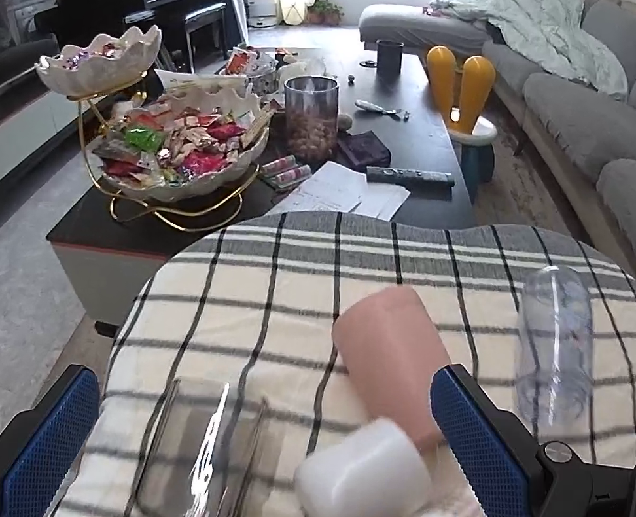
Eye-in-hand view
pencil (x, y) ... Not in the image.
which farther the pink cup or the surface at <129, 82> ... surface at <129, 82>
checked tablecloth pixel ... <269, 280>
